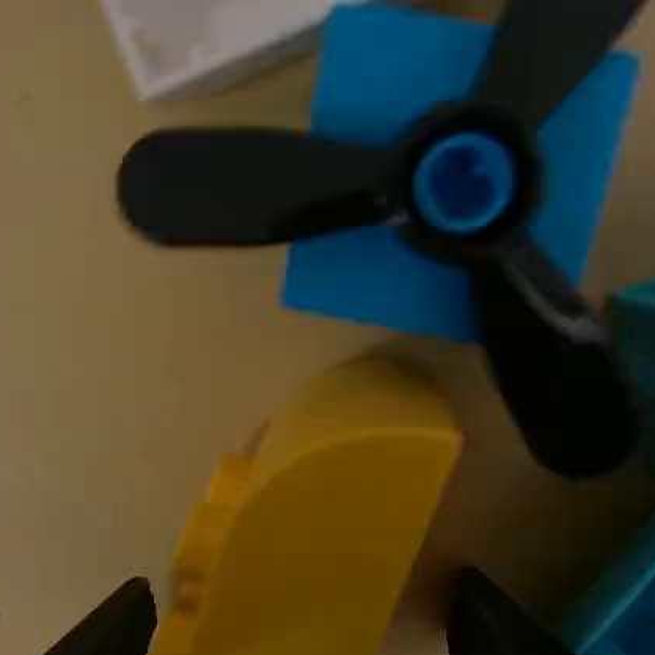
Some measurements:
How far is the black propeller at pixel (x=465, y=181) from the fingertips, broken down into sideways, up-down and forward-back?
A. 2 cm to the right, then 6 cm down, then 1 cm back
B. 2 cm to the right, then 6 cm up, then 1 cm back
B.
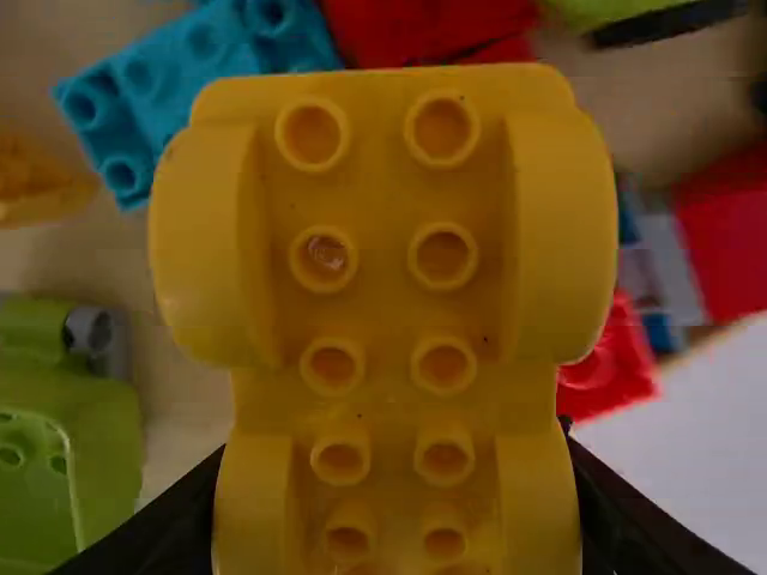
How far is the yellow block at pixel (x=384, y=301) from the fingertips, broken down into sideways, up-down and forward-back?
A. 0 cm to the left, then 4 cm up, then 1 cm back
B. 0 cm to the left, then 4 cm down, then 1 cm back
A.
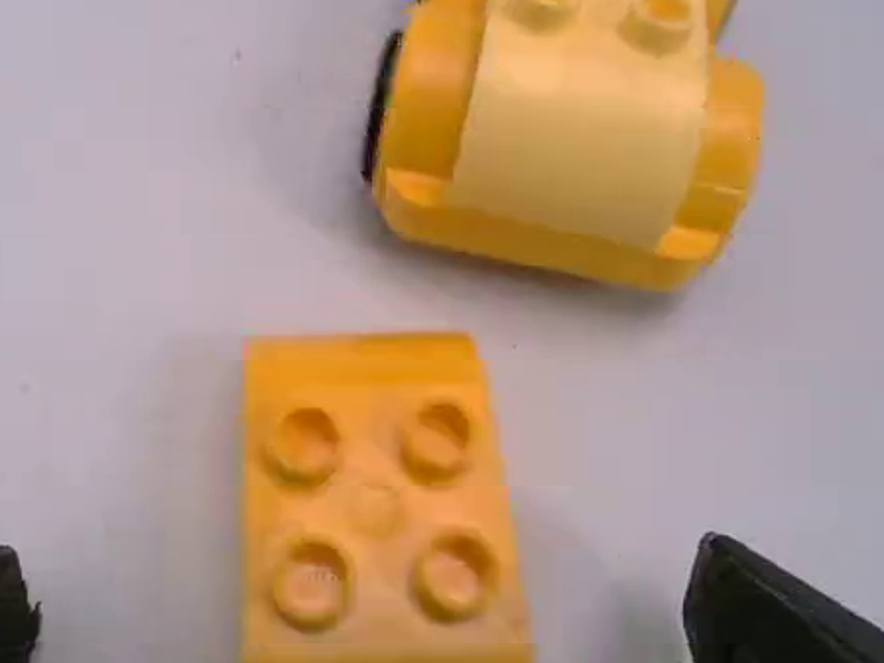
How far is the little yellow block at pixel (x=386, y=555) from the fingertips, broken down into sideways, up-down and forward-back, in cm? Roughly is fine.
0 cm to the right, then 1 cm up, then 1 cm back
